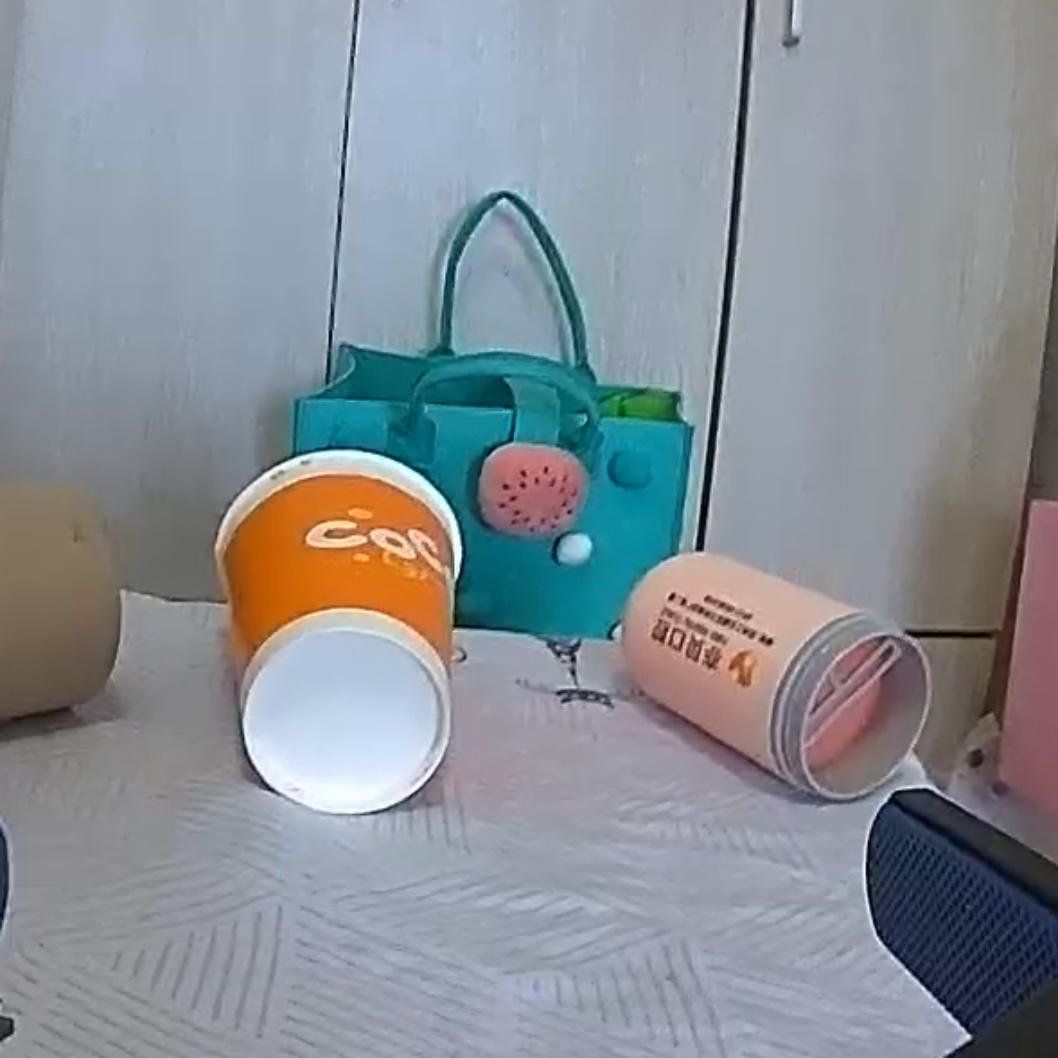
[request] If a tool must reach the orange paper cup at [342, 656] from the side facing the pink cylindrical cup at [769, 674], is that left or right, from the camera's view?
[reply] right
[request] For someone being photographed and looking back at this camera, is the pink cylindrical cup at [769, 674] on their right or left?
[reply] left
